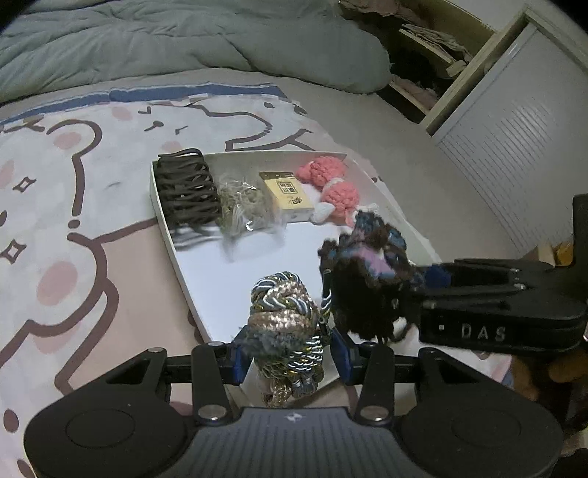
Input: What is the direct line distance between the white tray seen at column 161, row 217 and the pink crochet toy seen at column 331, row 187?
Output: I get 22.6 centimeters.
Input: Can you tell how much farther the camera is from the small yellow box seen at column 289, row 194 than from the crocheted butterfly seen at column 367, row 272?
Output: by 20.0 centimeters
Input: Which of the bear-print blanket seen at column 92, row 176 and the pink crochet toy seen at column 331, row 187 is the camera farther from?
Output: My answer is the pink crochet toy.
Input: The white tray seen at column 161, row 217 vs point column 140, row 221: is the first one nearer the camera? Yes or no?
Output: Yes
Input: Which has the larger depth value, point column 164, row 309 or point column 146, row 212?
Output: Point column 146, row 212 is further away.
